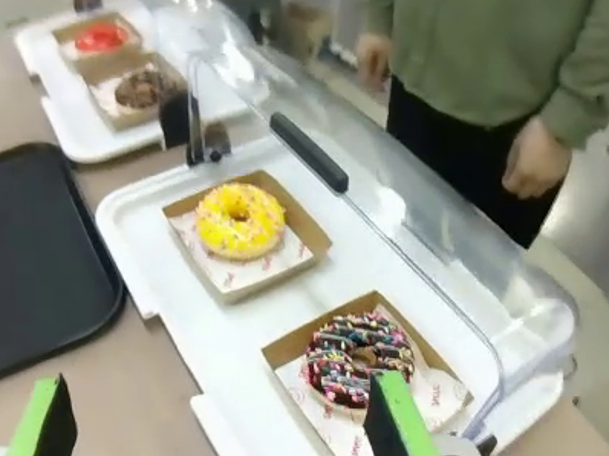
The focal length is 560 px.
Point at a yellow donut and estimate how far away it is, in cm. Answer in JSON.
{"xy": [239, 216], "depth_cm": 57.4}
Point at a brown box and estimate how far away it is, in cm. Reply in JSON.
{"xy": [256, 276], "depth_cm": 53.7}
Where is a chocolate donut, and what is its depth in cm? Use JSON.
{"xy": [354, 346], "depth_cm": 46.2}
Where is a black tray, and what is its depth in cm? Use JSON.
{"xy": [3, 277], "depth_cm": 55.8}
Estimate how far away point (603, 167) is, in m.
1.822
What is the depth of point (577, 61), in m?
0.511
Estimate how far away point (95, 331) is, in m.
0.498
